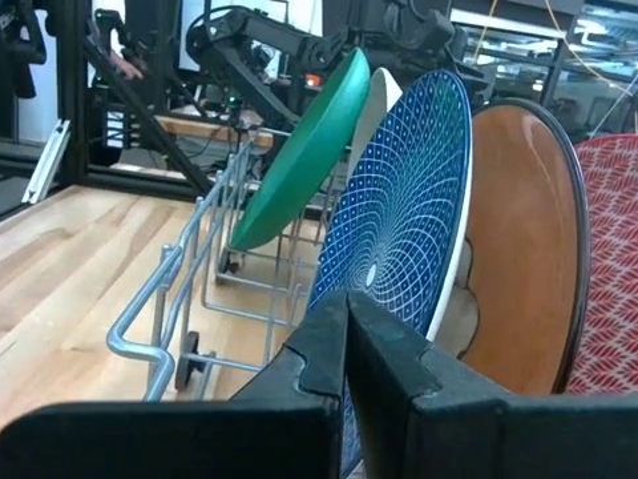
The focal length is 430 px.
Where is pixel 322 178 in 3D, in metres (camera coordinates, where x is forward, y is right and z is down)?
(0.388, 0.003, -0.054)

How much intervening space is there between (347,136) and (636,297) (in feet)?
0.811

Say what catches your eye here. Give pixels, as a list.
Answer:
- blue plate [404, 200]

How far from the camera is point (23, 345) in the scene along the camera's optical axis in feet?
1.117

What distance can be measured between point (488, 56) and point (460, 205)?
5.018 m

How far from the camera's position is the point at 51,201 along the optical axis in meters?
0.646

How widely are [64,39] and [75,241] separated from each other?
334mm

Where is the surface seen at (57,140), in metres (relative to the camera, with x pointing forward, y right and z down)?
(0.666, -0.407, -0.154)

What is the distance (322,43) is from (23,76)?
1.517 feet

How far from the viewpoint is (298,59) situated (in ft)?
2.315

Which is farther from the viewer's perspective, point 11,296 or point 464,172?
point 11,296

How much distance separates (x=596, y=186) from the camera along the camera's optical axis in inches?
9.78

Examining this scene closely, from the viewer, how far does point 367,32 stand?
63.6cm

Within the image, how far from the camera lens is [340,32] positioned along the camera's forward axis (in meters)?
0.647

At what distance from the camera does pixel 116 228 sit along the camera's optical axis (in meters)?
0.596

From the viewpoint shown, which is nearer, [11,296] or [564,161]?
[564,161]

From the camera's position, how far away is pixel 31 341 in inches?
13.68

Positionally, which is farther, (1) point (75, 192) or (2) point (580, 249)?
(1) point (75, 192)
